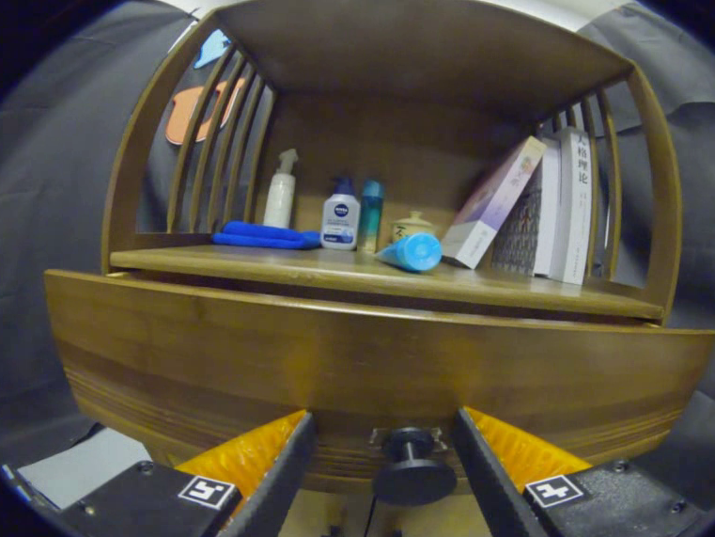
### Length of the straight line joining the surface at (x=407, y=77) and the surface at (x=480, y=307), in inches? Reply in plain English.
Measured in 3D, the distance from the surface at (x=407, y=77) to the surface at (x=480, y=307) is 19.4 inches.

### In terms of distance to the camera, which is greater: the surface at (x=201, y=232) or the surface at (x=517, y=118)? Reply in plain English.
Of the surface at (x=201, y=232) and the surface at (x=517, y=118), the more remote from the camera is the surface at (x=517, y=118).

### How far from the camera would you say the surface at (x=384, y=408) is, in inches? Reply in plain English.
The range from the camera to the surface at (x=384, y=408) is 5.3 inches.

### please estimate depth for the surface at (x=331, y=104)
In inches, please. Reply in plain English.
From the viewpoint of this photo, the surface at (x=331, y=104) is 20.8 inches away.

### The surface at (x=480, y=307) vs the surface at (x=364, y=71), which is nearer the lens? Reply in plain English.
Comparing the surface at (x=480, y=307) and the surface at (x=364, y=71), the smaller distance from the camera belongs to the surface at (x=480, y=307).

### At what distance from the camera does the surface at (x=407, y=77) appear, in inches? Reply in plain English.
The surface at (x=407, y=77) appears at a camera distance of 16.8 inches.

